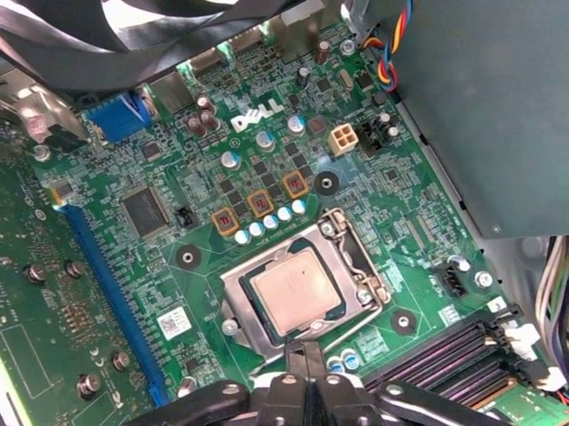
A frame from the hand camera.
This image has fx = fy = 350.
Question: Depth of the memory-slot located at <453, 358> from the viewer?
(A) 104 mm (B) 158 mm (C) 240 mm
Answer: (B)

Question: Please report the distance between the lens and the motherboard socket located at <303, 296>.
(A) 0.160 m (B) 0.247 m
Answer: (A)

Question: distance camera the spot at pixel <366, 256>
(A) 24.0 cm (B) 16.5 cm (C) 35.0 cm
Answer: (B)

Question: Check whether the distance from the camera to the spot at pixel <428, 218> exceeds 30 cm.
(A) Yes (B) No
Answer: (B)

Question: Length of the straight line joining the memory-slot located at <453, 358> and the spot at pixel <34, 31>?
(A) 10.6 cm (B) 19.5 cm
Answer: (B)

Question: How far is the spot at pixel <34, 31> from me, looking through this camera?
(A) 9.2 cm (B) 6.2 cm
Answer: (A)

